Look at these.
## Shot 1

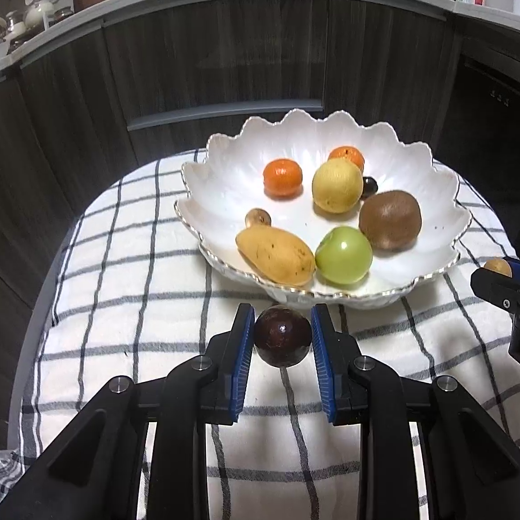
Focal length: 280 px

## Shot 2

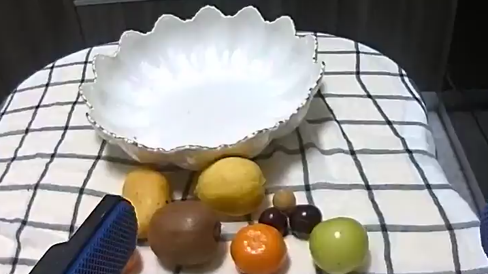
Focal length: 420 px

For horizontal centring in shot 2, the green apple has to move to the left.
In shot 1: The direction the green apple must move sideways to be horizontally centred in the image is left.
